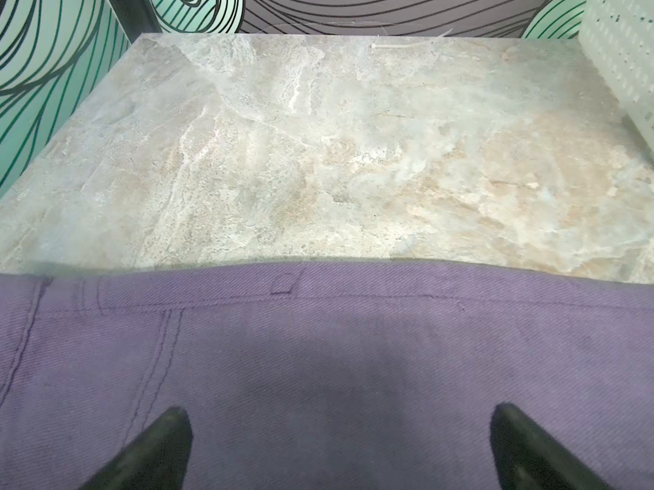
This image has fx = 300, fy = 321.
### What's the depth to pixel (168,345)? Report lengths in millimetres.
167mm

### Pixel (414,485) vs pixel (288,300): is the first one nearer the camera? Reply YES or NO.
YES

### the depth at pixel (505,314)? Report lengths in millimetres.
164mm

